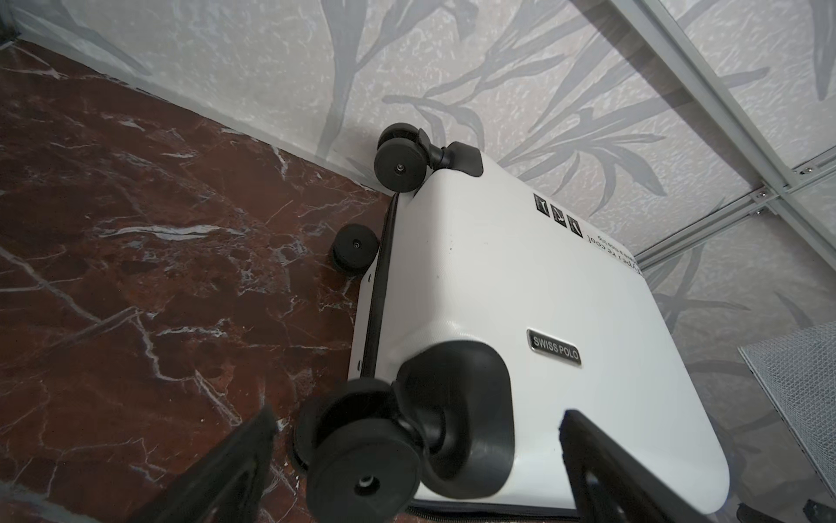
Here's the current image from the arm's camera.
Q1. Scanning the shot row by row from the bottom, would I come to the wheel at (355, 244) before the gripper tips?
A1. no

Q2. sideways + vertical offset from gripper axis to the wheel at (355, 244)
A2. left: 7.8 cm, then down: 7.2 cm

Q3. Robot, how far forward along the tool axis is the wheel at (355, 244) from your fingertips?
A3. approx. 30.3 cm

